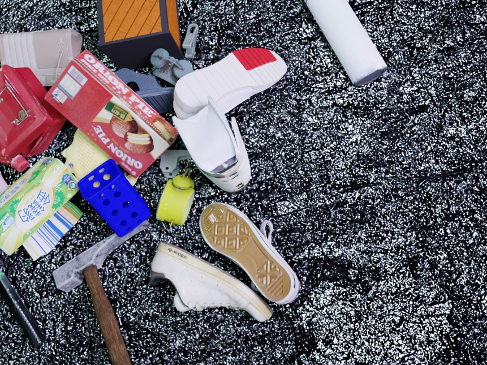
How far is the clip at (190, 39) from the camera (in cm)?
107.1
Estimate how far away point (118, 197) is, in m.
0.949
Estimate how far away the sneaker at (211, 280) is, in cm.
94.5
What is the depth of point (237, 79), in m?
0.961
